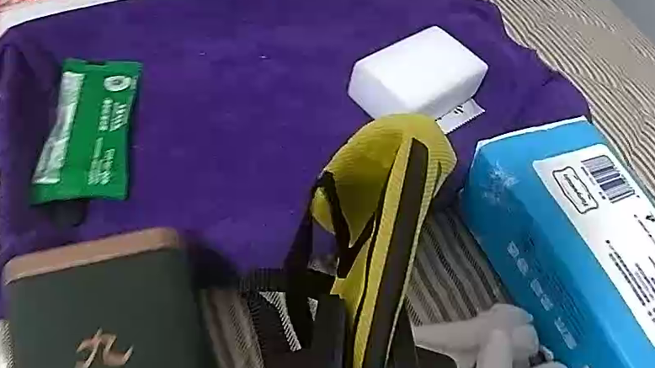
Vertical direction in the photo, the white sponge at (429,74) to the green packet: down.
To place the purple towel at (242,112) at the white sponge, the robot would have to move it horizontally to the right in the image.
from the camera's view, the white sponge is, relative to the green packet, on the right.
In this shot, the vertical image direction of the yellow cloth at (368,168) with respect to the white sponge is down.
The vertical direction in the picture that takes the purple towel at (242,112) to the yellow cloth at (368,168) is down.
